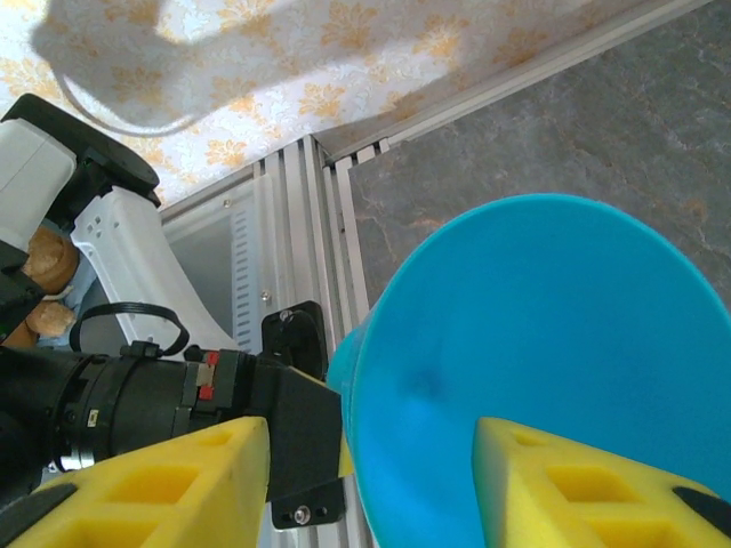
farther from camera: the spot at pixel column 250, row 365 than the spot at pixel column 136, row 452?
Yes
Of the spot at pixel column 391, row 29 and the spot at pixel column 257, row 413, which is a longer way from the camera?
spot at pixel column 391, row 29
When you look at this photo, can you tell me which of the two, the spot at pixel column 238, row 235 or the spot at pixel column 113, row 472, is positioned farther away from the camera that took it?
spot at pixel column 238, row 235
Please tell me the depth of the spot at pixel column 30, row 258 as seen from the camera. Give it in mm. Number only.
604
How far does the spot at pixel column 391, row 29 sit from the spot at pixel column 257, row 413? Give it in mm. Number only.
384
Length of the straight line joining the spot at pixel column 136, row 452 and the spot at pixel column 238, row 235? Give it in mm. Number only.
491
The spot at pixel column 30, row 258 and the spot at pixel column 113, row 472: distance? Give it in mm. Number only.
686
